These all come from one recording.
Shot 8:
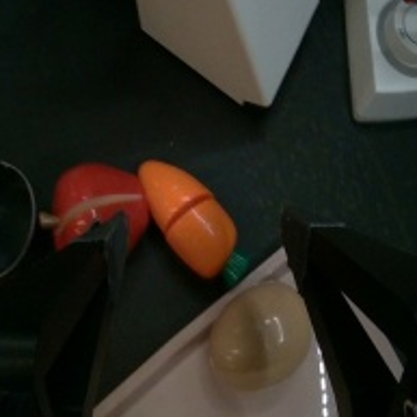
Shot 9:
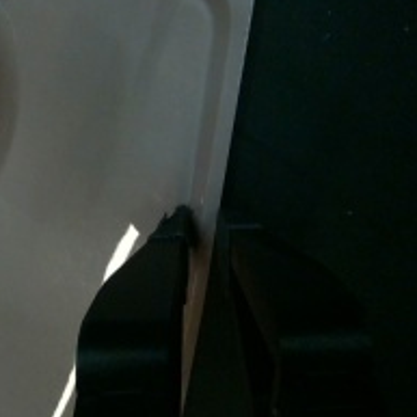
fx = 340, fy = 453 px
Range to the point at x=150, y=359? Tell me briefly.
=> 71 millimetres.
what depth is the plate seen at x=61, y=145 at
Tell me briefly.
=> Roughly 129 millimetres from the viewpoint.
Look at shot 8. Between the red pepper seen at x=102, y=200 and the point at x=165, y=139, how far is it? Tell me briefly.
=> Best guess: 62 millimetres.
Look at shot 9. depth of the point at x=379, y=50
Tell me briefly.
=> 134 millimetres.
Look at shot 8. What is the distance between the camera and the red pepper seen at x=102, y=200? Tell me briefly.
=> 199 millimetres, roughly.
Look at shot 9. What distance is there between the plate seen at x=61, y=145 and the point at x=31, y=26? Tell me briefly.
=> Around 35 millimetres, point to point.
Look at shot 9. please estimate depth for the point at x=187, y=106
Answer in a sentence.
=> The point at x=187, y=106 sits about 131 millimetres away.
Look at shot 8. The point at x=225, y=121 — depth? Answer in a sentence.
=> Its depth is about 245 millimetres.
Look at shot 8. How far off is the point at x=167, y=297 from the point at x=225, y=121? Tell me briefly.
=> Roughly 101 millimetres in a straight line.
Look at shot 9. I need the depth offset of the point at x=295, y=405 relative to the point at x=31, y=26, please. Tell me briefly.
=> About -48 millimetres.
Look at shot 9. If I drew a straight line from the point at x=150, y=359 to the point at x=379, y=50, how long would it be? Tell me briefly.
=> Just about 123 millimetres.
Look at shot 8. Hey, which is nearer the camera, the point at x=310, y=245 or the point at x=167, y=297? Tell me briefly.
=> The point at x=310, y=245, I think.
